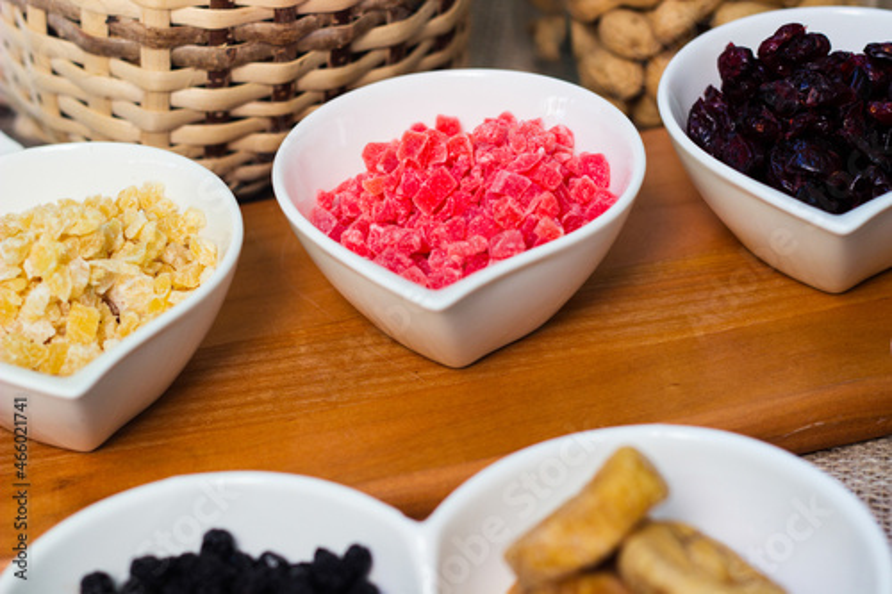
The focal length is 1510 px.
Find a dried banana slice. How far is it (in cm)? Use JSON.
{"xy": [589, 521], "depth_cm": 34.8}
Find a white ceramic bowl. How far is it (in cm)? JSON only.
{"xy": [491, 288], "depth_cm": 41.7}
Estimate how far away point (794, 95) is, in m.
0.461
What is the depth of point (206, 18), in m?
0.482
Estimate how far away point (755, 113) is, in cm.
47.2
